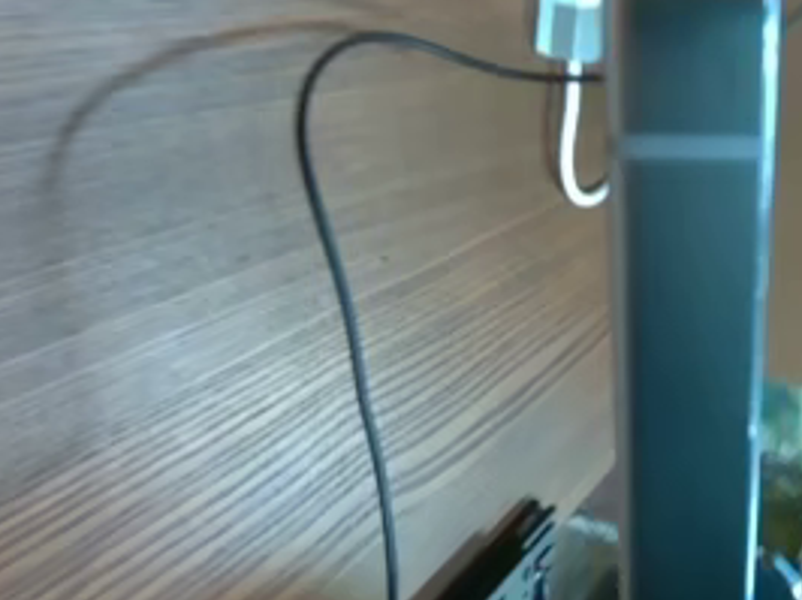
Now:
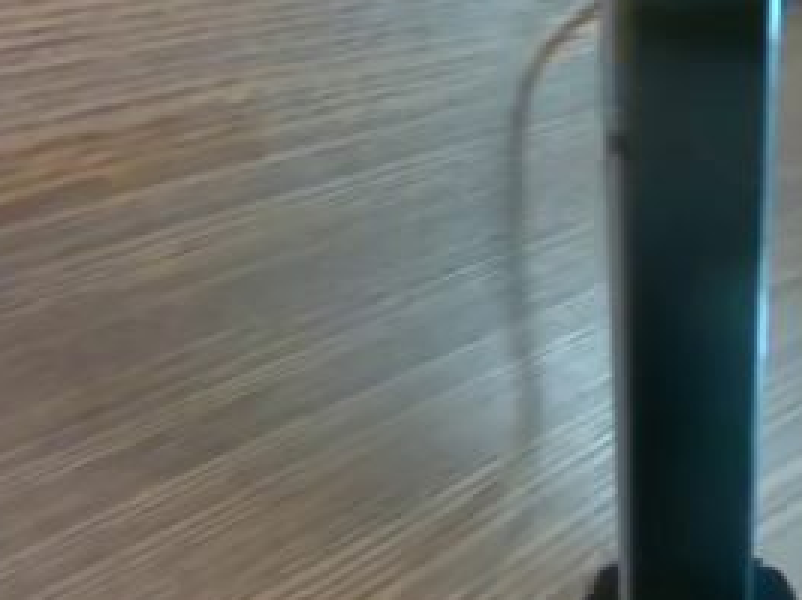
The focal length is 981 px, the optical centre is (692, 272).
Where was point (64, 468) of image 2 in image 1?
out of view
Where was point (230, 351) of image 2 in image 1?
out of view
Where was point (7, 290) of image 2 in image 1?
out of view
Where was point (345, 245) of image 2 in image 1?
out of view
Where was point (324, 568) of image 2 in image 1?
out of view
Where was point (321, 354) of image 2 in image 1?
out of view
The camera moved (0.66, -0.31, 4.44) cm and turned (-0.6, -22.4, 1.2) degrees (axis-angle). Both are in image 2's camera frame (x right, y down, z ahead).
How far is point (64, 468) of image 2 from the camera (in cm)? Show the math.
Same point in image 1: out of view, so can't triangulate
Depth by eye ≈ 22.9 cm
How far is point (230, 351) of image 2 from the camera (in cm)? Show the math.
Same point in image 1: out of view, so can't triangulate
Depth by eye ≈ 25.4 cm
